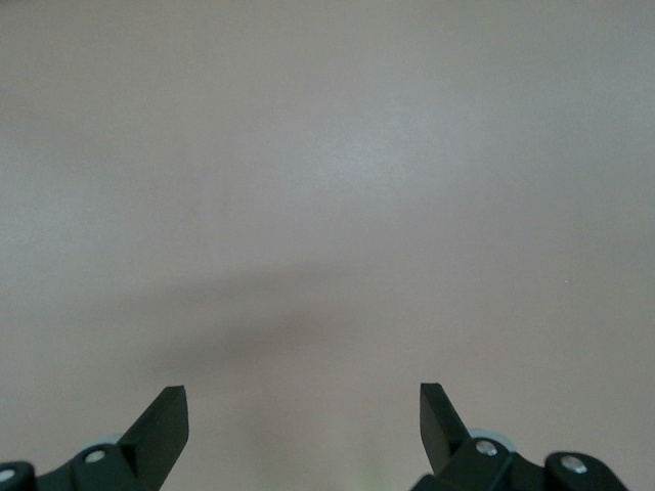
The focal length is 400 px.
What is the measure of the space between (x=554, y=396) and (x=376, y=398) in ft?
1.00

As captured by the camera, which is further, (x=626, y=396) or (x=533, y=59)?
(x=626, y=396)

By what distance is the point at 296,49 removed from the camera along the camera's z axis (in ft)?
1.97

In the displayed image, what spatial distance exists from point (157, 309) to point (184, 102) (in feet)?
1.09

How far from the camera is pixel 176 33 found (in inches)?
23.38

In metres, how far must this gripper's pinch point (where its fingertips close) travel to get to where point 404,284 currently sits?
0.50

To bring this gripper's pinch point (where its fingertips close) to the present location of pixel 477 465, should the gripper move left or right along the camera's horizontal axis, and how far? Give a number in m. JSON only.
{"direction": "right", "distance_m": 0.048}

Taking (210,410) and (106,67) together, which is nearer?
(106,67)

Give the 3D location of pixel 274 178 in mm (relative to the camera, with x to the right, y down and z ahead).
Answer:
(-87, -108, 622)

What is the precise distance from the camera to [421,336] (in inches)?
25.76

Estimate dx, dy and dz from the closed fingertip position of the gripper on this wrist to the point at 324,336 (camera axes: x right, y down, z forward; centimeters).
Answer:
(0.2, 8.7, 48.9)

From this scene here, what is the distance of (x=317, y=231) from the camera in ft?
2.08

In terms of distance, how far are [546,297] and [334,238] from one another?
1.190 ft

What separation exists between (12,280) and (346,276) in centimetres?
53.9

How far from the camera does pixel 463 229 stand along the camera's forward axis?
635 millimetres

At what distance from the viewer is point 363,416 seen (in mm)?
670

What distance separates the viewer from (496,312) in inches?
25.64

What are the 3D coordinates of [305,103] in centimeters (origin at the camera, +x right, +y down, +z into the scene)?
(-3.8, -22.1, 60.9)

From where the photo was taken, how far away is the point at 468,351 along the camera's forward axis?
2.160 feet

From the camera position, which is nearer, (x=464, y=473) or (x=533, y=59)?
(x=464, y=473)

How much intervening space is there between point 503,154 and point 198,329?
565 mm

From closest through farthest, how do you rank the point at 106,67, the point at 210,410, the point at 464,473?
1. the point at 464,473
2. the point at 106,67
3. the point at 210,410

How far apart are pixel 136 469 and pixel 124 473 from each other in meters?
0.03

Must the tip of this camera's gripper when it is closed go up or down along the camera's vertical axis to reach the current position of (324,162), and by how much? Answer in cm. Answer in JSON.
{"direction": "up", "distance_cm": 19.3}

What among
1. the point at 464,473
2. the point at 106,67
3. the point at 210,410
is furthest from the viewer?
the point at 210,410

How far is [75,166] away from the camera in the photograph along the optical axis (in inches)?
24.22

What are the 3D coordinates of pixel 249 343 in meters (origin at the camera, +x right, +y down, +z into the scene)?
(-0.133, 0.158, 0.652)
